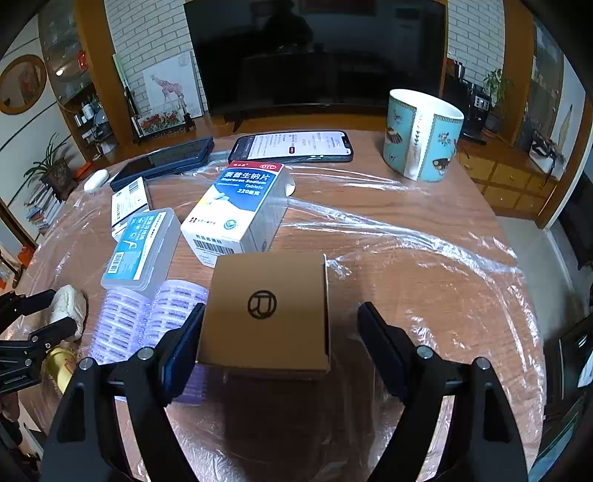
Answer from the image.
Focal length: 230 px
3D distance between point (x=290, y=441) and point (x=159, y=99)	185.3 centimetres
point (x=318, y=208) depth from viewpoint	20.0 centimetres
point (x=368, y=421) → point (x=344, y=343) length	5.3 centimetres
point (x=159, y=99) depth beyond point (x=368, y=421)	108.8 centimetres
3D distance between point (x=212, y=417) and point (x=318, y=208)	18.3 centimetres
